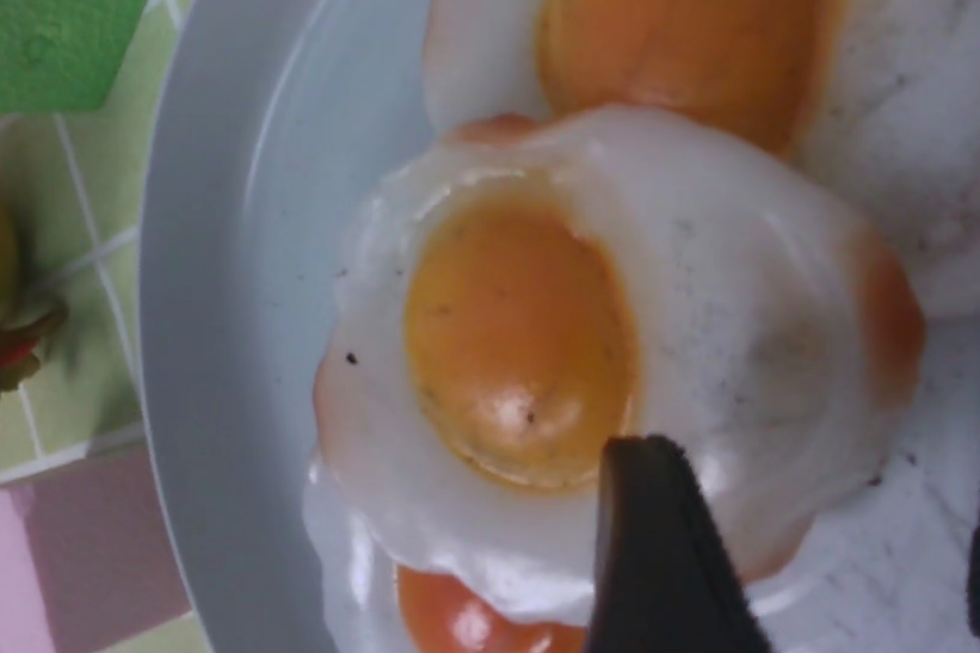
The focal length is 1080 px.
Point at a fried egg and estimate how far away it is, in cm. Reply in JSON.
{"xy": [609, 282], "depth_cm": 13.8}
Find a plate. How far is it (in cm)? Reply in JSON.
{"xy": [290, 121], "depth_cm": 19.4}
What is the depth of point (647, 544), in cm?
8.4
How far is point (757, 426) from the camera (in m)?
0.125
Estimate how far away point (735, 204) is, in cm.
12.6
